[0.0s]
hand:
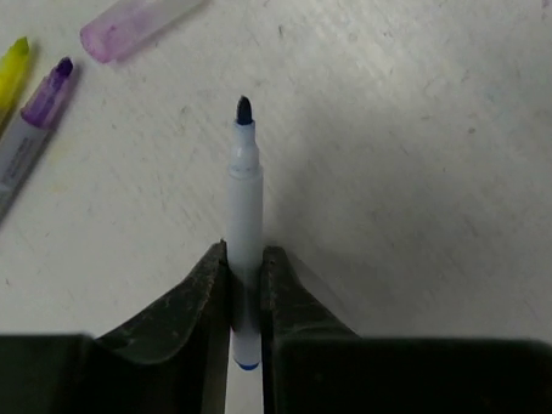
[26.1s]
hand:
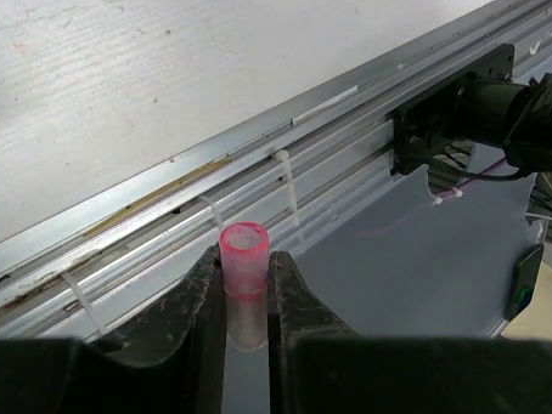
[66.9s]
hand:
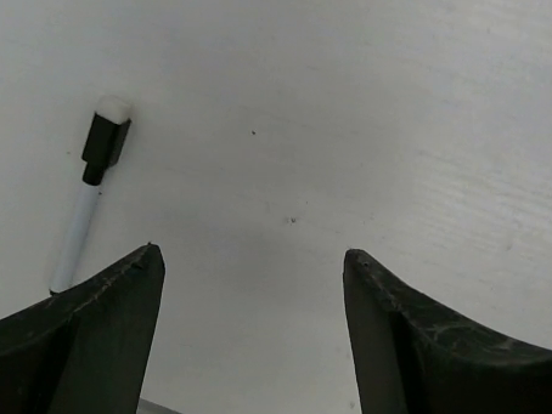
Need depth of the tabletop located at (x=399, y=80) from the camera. Approximately 18.3 cm.
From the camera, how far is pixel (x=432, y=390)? Approximately 6.8 cm.
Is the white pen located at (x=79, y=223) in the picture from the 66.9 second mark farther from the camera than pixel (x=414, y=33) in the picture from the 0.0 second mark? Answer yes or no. Yes.
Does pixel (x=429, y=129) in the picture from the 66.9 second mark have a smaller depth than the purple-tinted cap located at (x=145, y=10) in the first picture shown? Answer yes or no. No.
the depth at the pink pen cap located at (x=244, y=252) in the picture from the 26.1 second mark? Approximately 12.0 cm.
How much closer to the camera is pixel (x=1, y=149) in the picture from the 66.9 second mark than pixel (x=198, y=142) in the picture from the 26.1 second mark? 7.2 cm.
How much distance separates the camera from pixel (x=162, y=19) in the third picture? Approximately 19.0 cm.
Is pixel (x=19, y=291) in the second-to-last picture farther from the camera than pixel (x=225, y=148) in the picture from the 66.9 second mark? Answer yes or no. Yes.
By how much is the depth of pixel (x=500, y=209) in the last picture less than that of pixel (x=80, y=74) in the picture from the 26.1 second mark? 4.2 cm.
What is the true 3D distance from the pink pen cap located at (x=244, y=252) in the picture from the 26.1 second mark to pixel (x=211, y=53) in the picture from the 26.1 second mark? Approximately 19.3 cm.
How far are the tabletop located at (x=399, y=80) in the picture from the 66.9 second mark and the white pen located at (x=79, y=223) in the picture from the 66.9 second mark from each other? Approximately 15.8 cm.
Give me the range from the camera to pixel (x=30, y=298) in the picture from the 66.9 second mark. Approximately 25.2 cm.
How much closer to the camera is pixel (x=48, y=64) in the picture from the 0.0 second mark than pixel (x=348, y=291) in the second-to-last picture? 31.6 cm.
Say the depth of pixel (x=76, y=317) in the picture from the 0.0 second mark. Approximately 19.4 cm.
